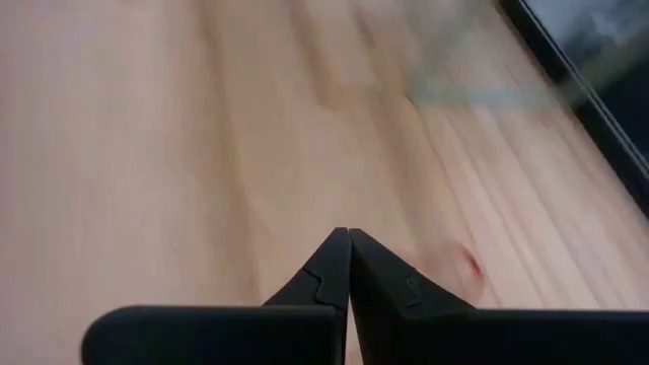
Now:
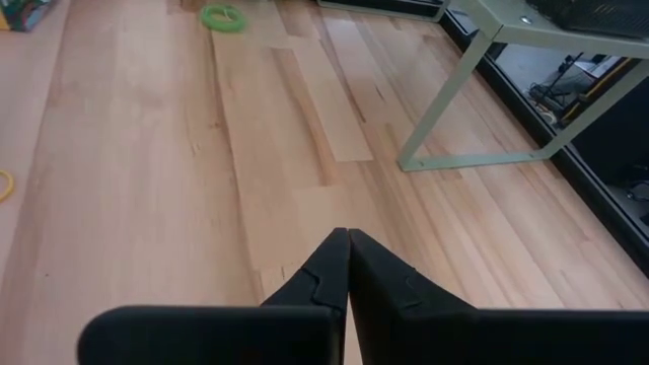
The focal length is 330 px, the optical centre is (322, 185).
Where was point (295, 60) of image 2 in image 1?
out of view
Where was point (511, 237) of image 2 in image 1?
[524, 186]
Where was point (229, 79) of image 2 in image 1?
out of view
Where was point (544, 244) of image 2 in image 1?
[558, 197]
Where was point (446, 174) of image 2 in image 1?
[458, 109]
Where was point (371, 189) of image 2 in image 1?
[375, 119]
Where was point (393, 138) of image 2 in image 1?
[404, 68]
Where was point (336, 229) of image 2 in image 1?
on the gripper
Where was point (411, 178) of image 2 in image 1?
[419, 111]
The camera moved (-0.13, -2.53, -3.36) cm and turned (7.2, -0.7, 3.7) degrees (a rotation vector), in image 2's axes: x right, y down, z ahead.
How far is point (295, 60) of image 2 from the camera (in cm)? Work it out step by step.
In image 1: out of view, so can't triangulate
Depth ≈ 39.1 cm
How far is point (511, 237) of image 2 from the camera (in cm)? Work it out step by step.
In image 1: (524, 186)
Lens distortion: small
With the camera's turn undone = (524, 186) rotated by (-7.2, 0.7, -3.7) degrees = (532, 214)
Parallax in y = 214 − 237 = -23 px
Pixels from centre = 214 − 185 = 29 px
Depth = (focal length × move down − pixels from centre × move ahead) ÷ parallax = (330 × (-2.53) − 29 × (-3.36)) ÷ (-23) = (-834.9 − (-97.44)) ÷ (-23) = -737.46 ÷ (-23) = 32.1 cm
